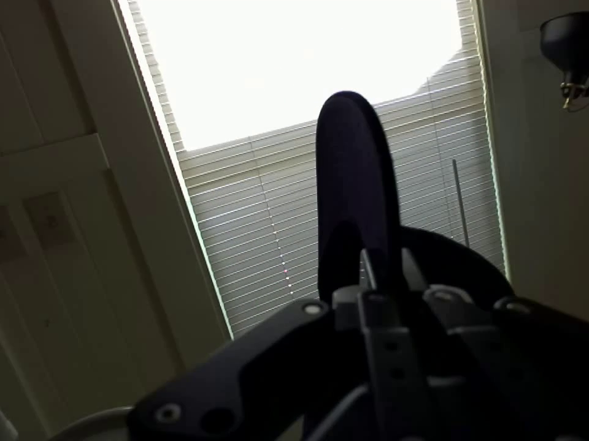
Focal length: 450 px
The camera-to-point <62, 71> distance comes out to 859 mm.
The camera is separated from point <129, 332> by 1005 mm.
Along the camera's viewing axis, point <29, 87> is 847 mm out.
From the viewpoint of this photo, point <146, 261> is 982 mm away.
